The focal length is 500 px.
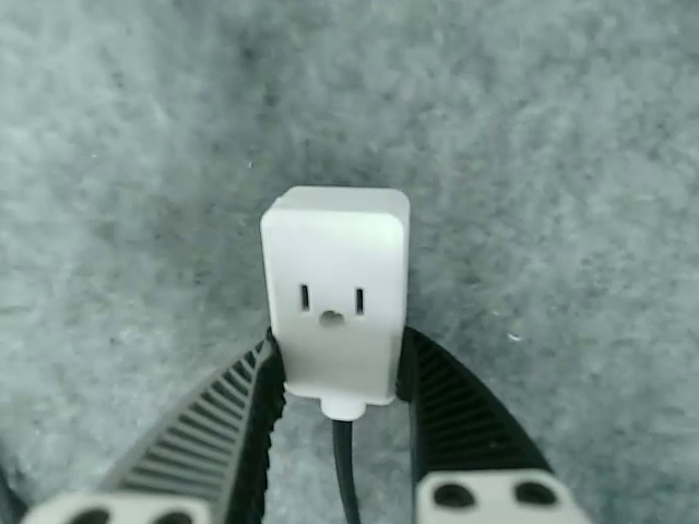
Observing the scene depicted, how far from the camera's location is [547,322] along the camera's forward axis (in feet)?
0.38

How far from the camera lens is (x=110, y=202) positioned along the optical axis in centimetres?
13.1

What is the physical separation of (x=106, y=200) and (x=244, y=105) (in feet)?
0.15

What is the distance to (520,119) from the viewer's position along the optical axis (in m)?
0.11

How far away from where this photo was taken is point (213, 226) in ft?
0.42

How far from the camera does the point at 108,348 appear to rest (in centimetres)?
14.1

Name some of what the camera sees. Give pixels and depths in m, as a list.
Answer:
- white rectangular plastic outlet socket (336,288): 0.101 m

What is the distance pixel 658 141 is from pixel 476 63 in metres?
0.04

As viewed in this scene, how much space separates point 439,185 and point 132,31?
8.1cm

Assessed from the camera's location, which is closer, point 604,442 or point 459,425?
point 459,425

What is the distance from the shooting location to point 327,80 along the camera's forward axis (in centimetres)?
11.3

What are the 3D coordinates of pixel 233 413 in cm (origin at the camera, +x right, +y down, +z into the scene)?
(-1.9, 2.8, 9.1)

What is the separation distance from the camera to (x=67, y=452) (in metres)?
0.15

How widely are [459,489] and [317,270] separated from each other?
1.86 inches

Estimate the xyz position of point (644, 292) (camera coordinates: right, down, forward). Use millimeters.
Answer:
(67, 7, 110)

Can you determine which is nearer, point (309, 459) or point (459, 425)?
point (459, 425)

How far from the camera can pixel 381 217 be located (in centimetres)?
9.4

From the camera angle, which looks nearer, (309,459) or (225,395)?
(225,395)
